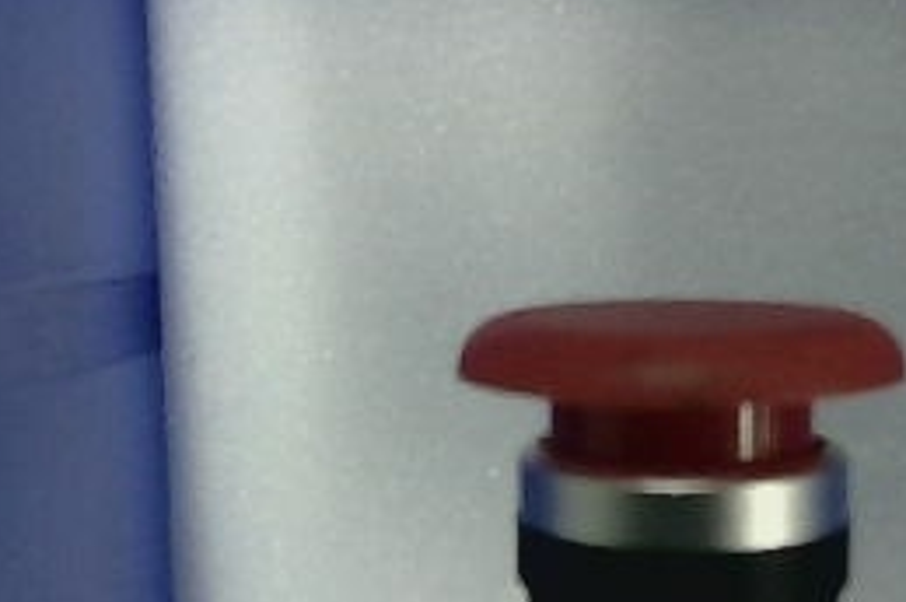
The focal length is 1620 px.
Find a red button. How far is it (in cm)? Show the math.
Location: (655, 383)
Edges: (491, 388), (879, 388)
Apparent size = 879 - 491 = 388 px
Actual size ≈ 3.4 cm
Depth = focal length · actual size / apparent size = 1620 · 3.4 / 388 = 14.2 cm
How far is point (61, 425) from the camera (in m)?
0.208
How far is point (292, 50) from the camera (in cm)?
23.9
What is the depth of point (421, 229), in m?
0.242
